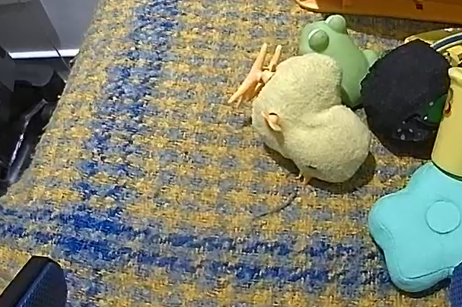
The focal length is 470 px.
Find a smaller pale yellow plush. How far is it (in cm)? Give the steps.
Pixel: (299, 115)
Endpoints: (280, 62), (335, 182)
Size in pixels = √((335 - 280)² + (182 - 62)²) = 132 px
Real size ≈ 7.8 cm
Distance from the camera = focal length × real size / size in pixels = 470 × 7.8 / 132 = 27.8 cm
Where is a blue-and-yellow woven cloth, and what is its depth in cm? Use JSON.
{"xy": [223, 279], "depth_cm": 26.4}
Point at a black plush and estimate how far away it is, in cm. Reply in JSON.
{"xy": [409, 77], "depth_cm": 26.7}
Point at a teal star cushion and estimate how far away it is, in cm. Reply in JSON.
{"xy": [443, 221], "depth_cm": 24.4}
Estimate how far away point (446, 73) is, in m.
0.26
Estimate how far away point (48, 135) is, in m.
0.33
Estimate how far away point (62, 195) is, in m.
0.30
